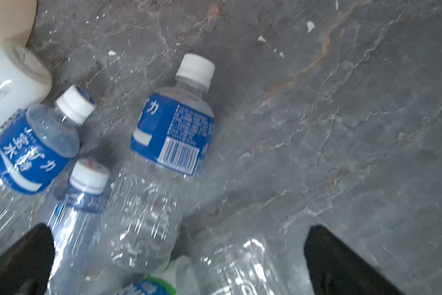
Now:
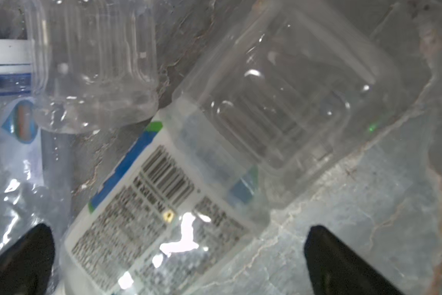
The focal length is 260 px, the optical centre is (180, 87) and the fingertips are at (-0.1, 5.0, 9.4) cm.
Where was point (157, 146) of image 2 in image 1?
out of view
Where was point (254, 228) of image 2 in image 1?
out of view
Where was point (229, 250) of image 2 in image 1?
out of view
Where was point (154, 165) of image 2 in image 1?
out of view
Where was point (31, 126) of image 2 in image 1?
[79, 227]
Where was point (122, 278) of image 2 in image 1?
out of view
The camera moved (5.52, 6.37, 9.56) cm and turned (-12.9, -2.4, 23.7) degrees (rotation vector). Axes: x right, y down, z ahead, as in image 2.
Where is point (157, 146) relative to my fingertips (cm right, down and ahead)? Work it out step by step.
Match in image 1: out of view, so can't triangulate
Depth by eye ≈ 10.1 cm
Right of the camera = (x − centre x) × depth ÷ focal length = (157 − 180) × 10.1 ÷ 260 = -0.9 cm
Down from the camera = (y − centre y) × depth ÷ focal length = (146 − 87) × 10.1 ÷ 260 = 2.3 cm
From the fingertips = (right, down, depth) − fingertips = (-0.9, 2.3, 10.1) − (-0.1, 5.0, 9.4) = (-0.8, -2.7, 0.7) cm
Between the fingers? no
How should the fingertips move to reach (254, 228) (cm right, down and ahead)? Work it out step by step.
Match in image 1: out of view, so can't triangulate
Depth by eye ≈ 9.8 cm
Right of the camera ≈ 2.8 cm
Down from the camera ≈ 5.0 cm
From the fingertips = (right, down, depth) − fingertips = (2.8, 5.0, 9.8) − (-0.1, 5.0, 9.4) = (2.9, 0.0, 0.4) cm
Between the fingers? maybe
